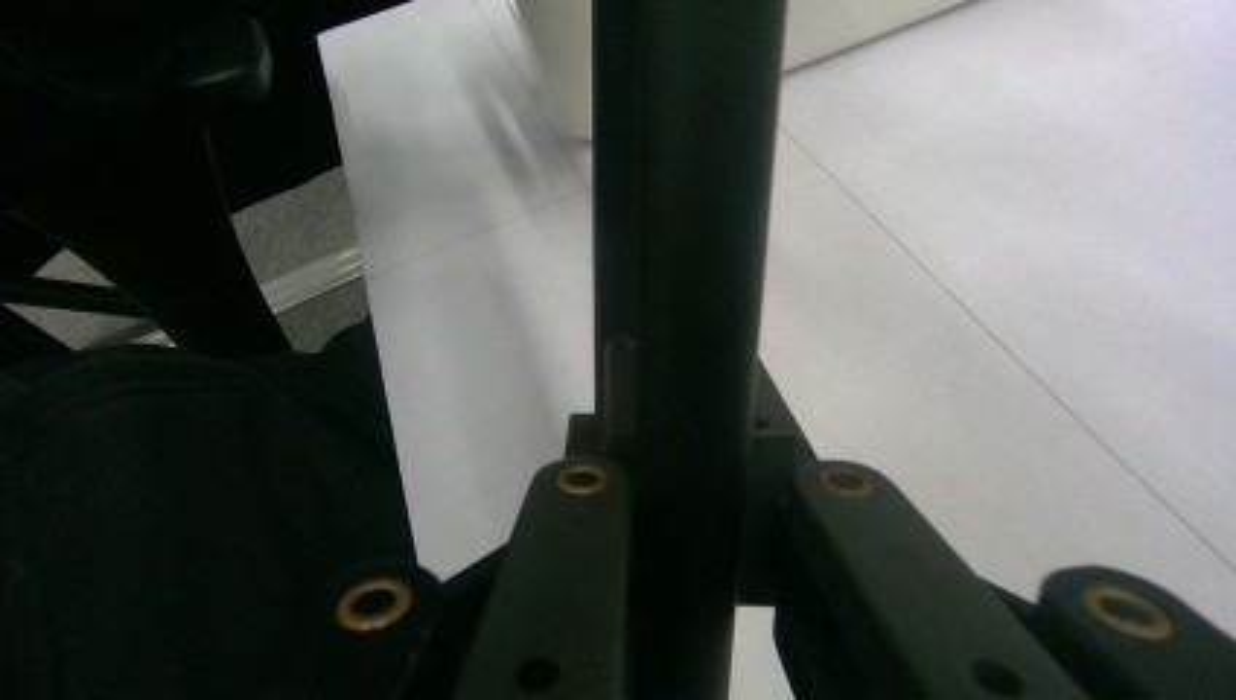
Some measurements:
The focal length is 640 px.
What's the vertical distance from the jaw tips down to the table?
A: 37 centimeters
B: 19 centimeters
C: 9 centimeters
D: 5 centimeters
C
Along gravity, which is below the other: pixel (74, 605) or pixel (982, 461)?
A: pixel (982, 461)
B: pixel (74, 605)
A
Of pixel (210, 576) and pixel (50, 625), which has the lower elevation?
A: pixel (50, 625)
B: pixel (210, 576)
B
